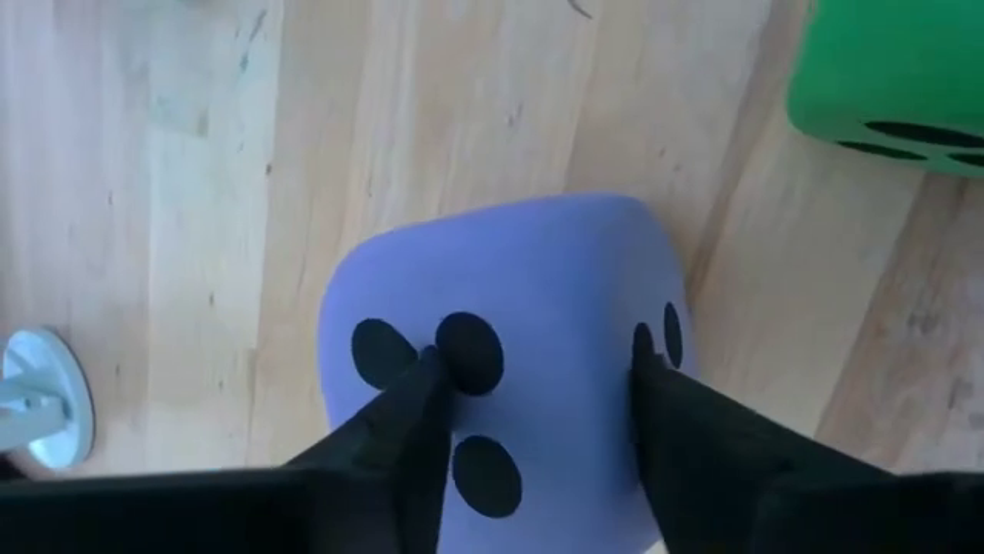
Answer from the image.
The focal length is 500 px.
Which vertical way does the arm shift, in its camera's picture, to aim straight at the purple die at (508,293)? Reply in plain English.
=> The gripper, to aim squarely at the purple die at (508,293), must move in the image up.
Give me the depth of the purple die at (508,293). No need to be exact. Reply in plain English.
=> The range from the camera to the purple die at (508,293) is 91mm.
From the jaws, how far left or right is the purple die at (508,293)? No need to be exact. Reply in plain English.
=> The TCP must translate sideways to align with the purple die at (508,293), by 8mm to the left.
